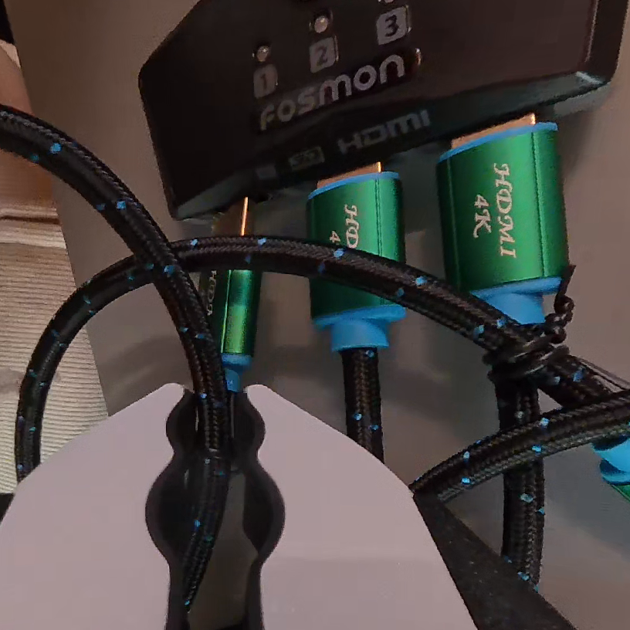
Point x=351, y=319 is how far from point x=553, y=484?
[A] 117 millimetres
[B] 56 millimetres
[B] 56 millimetres
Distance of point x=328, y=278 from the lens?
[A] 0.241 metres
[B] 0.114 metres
[B] 0.114 metres
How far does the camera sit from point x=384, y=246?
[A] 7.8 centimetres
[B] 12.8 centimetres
[B] 12.8 centimetres
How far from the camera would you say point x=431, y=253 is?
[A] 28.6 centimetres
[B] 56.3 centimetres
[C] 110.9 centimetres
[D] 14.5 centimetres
[D] 14.5 centimetres
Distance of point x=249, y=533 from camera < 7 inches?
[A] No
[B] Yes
[B] Yes
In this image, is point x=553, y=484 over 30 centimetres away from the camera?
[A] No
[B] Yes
[A] No
